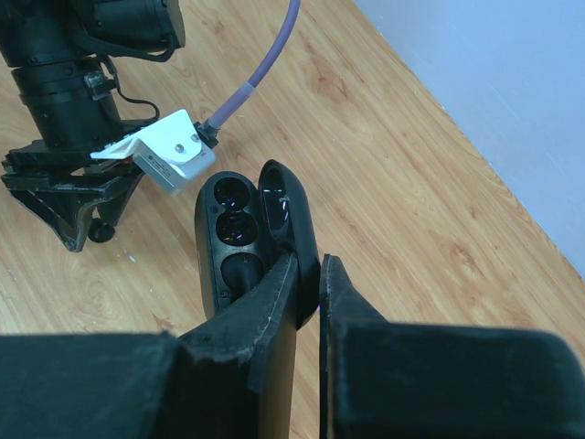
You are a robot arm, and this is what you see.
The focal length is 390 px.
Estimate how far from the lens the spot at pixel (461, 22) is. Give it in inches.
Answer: Maybe 20.2in.
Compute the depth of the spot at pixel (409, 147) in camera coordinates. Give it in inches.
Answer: That's 21.9in.
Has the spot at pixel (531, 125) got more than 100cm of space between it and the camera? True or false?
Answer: false
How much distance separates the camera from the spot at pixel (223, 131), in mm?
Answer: Depth: 494mm.
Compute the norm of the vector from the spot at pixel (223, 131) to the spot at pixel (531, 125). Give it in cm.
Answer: It's about 40.7cm.
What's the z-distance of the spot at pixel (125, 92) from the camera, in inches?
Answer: I'd estimate 18.9in.
